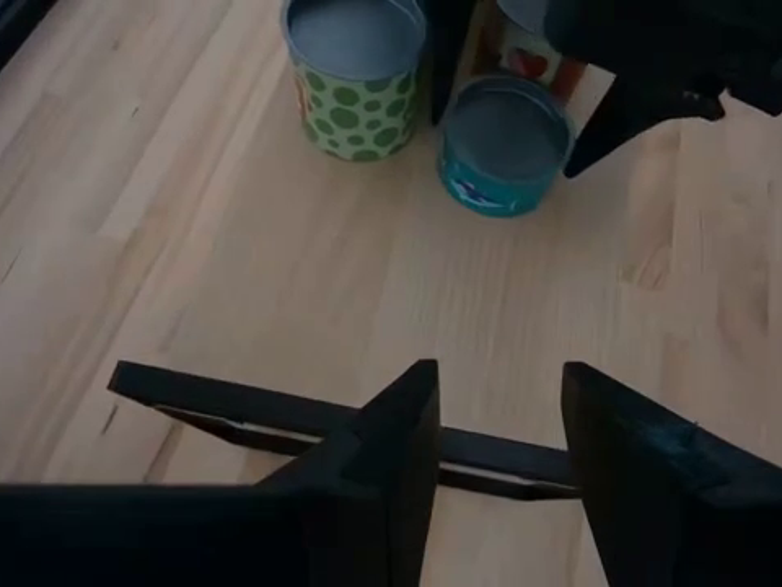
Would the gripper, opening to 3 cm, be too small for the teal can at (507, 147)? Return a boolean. True
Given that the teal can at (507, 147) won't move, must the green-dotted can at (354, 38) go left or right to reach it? Right.
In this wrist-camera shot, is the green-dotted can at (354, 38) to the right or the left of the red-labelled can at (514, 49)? Left.
